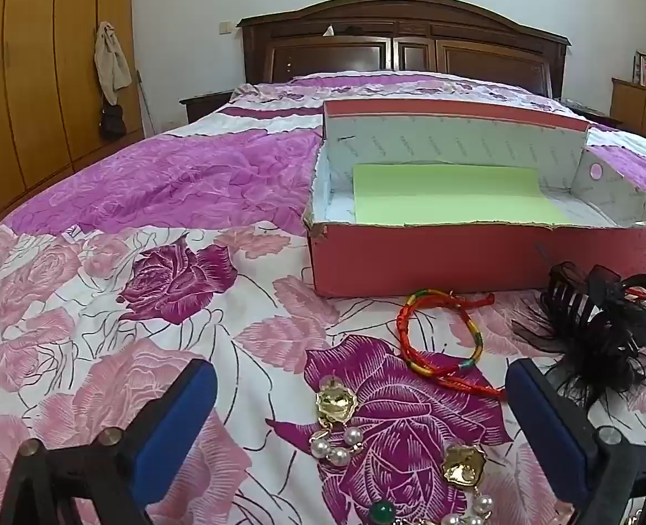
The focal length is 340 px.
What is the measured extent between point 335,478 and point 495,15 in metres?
2.296

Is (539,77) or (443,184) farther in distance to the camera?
(539,77)

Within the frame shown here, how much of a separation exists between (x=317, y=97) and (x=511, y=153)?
41.44 inches

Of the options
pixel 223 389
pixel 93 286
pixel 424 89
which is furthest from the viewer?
pixel 424 89

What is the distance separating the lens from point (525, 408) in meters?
0.078

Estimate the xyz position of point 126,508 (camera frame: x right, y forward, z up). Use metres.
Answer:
(-0.039, 0.043, -0.045)

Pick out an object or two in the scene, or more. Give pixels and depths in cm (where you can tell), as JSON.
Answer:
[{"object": "wardrobe", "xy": [21, 72]}, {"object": "green bead ring", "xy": [383, 514]}, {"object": "red braided bracelet", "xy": [441, 343]}, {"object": "open pink box", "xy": [474, 260], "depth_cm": 16.4}, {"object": "dark wooden headboard", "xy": [402, 39], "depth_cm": 162.0}]

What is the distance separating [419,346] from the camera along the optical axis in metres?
0.154

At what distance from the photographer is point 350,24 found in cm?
164.0

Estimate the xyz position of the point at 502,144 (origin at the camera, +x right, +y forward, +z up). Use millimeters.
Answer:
(170, 279, 115)

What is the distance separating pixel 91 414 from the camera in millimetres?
116

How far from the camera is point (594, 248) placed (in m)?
0.152

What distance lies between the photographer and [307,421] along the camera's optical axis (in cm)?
12.4

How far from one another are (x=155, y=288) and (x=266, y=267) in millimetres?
77

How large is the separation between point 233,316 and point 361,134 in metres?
0.198

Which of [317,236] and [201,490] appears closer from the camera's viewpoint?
[201,490]

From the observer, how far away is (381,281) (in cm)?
17.8

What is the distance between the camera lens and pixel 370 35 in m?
1.661
